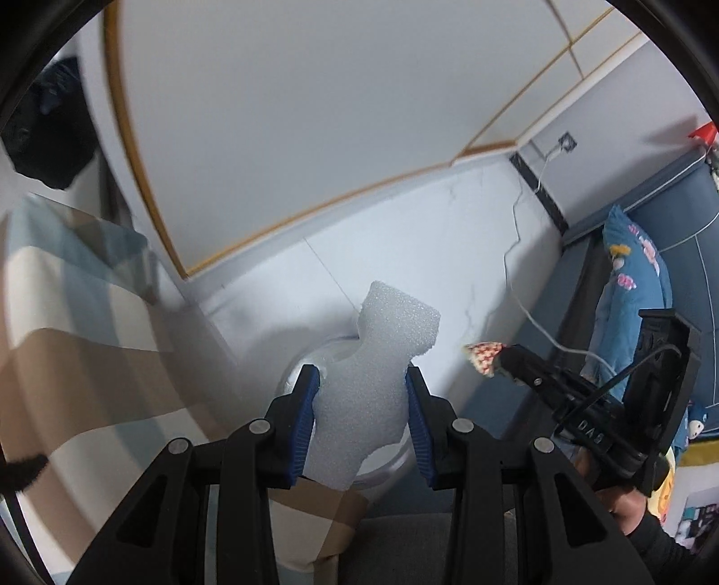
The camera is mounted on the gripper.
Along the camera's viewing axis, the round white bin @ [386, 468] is 323 millimeters out.
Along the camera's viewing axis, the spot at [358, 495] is 219 millimeters out.
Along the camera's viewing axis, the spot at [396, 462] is 328 millimeters out.
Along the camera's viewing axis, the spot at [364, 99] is 282 millimeters out.
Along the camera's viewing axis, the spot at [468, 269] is 806 millimeters out.
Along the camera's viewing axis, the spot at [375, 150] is 435 millimeters out.
